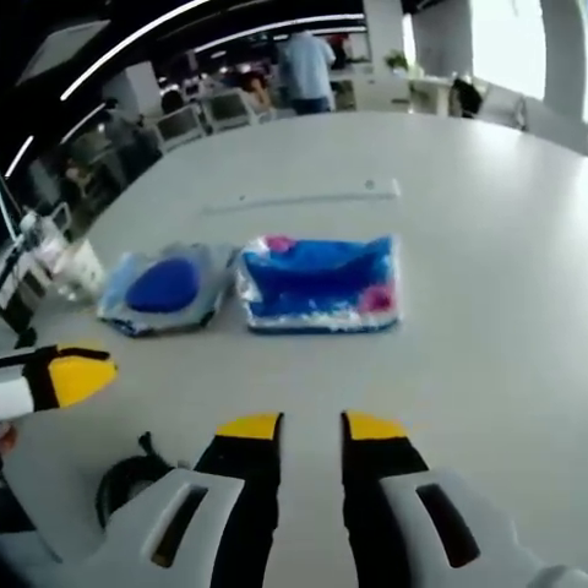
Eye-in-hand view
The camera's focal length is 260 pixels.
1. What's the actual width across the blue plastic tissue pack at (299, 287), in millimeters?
~140 millimeters
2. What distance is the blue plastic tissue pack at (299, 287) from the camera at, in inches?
~9.0 inches
